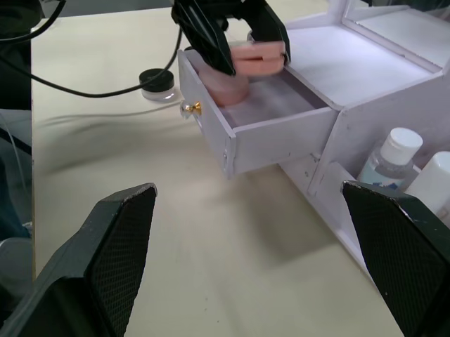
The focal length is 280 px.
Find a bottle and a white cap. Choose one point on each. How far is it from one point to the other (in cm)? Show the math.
Bottle: at (389, 164), depth ≈ 20.9 cm
White cap: at (402, 144), depth ≈ 19.6 cm
Offset in the image plane ≈ 1.5 cm
Depth offset = 20.9 - 19.6 = 1.3 cm
Distance = sqrt(offset in the image plane^2 + depth offset^2) = sqrt(1.5^2 + 1.3^2) = 2.0 cm
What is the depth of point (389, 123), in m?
0.245
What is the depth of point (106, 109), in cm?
38.4
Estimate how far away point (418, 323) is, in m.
0.064
